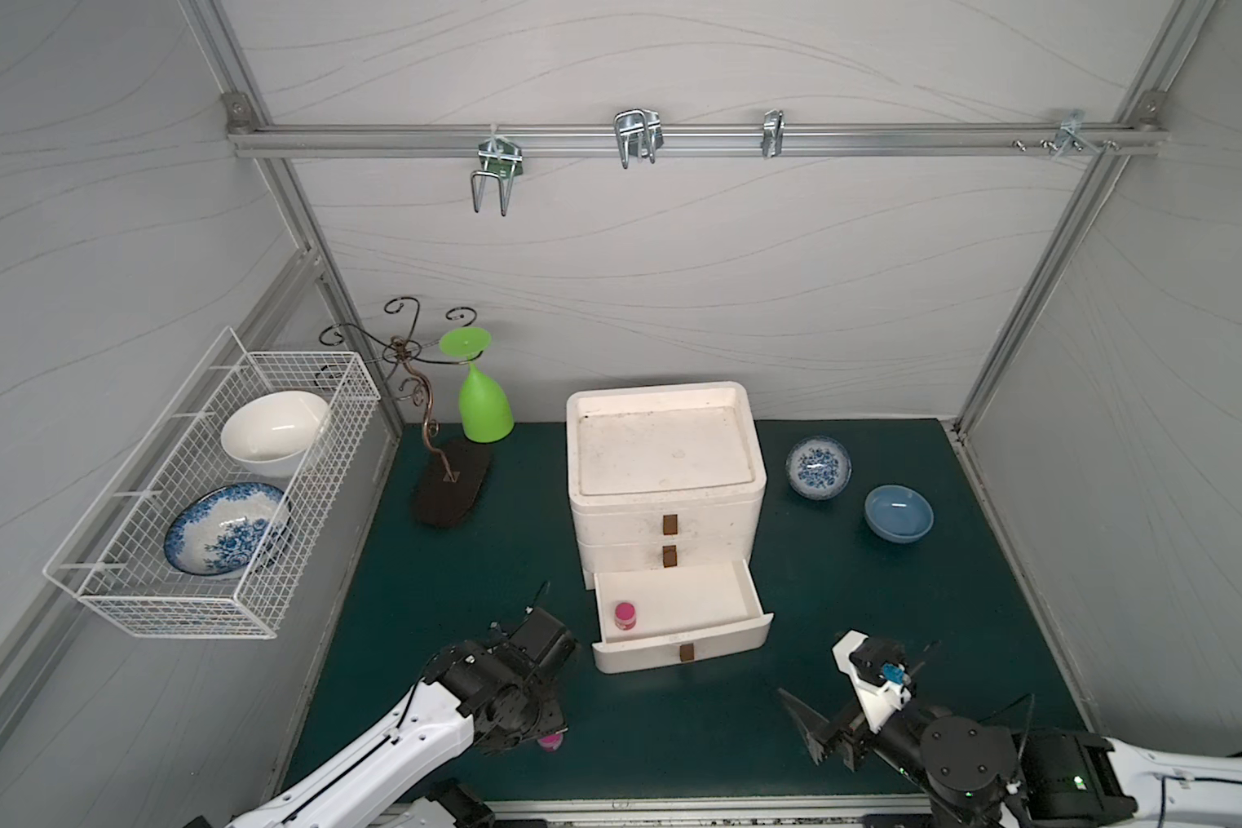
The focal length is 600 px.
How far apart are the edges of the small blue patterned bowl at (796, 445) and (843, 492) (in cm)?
12.2
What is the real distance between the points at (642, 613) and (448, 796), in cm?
37.9
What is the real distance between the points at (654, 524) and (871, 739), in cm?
38.8
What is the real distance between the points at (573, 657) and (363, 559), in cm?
56.1
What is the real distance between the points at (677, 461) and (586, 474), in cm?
13.1
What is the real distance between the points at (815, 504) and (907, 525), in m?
0.163
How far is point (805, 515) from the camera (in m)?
1.101
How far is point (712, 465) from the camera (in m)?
0.852
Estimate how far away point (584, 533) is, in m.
0.846
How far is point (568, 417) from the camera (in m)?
0.876
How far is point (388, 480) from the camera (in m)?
1.145
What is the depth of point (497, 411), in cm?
94.7
